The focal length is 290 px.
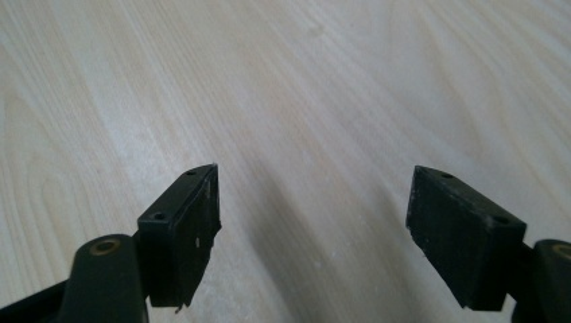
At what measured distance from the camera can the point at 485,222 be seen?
64mm

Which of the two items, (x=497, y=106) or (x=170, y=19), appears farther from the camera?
(x=170, y=19)

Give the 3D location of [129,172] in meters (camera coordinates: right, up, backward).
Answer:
(-0.072, -0.005, -0.135)

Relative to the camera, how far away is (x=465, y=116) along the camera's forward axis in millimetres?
125

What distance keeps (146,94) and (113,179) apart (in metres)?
0.043

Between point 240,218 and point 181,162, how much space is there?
38mm

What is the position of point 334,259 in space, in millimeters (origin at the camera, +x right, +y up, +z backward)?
(20, -40, -119)

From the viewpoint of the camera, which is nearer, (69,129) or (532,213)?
(532,213)

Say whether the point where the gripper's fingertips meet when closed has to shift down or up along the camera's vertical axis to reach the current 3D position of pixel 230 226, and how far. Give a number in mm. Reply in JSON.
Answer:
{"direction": "down", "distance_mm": 22}

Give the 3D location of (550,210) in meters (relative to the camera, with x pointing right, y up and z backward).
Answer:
(0.105, -0.020, -0.115)

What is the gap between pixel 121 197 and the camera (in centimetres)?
13.3

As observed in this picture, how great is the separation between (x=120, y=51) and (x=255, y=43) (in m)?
0.070

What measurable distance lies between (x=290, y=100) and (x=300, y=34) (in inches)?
1.34

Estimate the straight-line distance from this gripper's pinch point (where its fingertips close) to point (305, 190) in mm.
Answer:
14

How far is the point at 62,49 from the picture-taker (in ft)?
0.501

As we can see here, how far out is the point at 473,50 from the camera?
130 mm

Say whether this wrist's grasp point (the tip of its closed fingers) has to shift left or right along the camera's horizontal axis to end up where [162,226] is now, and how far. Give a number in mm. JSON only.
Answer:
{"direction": "left", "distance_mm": 36}

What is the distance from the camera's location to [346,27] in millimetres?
138

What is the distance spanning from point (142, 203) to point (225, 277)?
0.165 feet

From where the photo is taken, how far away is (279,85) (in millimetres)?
136

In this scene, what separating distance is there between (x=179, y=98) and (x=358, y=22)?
0.093 m

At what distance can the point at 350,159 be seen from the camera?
4.96 inches

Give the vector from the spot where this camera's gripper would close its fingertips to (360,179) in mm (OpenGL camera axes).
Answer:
(23, -1, -12)

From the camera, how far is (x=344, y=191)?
12.4 cm
